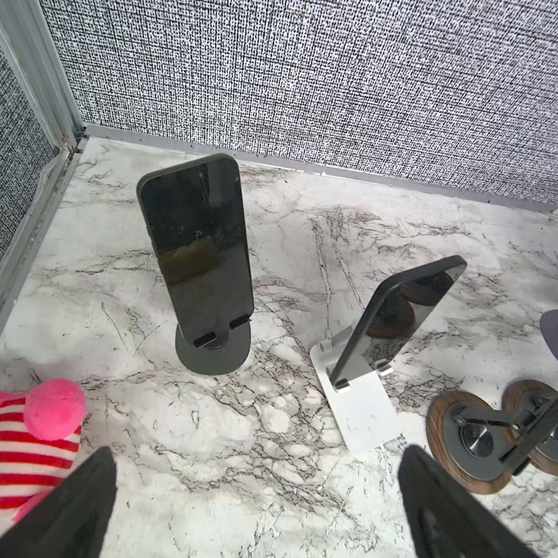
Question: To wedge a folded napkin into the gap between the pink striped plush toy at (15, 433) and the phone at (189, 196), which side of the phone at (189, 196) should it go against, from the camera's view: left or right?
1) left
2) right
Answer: 1) left

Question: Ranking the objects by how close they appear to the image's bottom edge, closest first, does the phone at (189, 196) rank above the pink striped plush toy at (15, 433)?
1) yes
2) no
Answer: 2) no

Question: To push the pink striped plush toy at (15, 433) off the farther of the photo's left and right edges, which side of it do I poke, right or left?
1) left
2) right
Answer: 1) left

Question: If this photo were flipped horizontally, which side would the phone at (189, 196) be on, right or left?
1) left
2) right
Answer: 2) right

